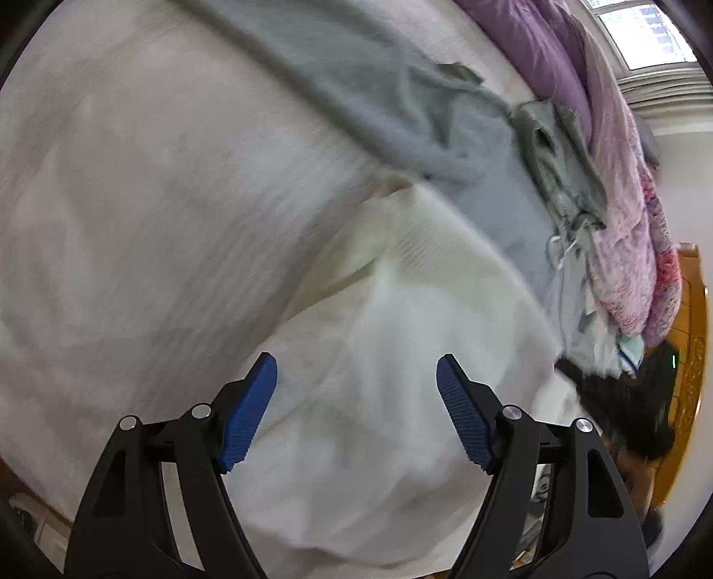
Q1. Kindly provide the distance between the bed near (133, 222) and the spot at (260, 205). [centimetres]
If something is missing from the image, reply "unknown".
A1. Approx. 8 centimeters

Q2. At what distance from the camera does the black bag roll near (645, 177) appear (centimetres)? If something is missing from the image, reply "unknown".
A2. unknown

